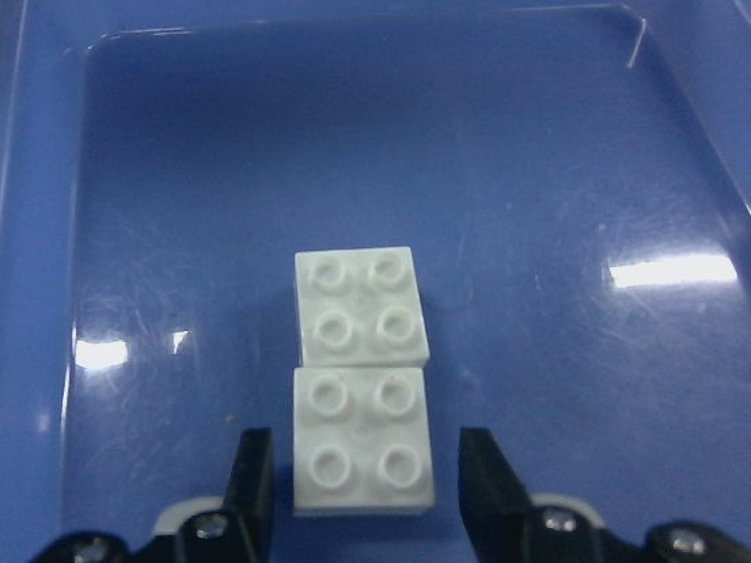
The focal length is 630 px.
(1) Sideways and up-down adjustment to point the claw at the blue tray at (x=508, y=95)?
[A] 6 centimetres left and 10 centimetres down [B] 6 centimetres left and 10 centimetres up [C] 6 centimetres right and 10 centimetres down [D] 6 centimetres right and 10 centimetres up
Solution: D
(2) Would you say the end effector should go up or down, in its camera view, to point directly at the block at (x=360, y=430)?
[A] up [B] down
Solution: A
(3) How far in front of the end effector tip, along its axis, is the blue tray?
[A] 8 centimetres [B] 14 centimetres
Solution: A
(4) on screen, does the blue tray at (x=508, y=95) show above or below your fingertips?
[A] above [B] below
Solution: A
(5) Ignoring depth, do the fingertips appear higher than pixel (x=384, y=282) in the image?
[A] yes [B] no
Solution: B
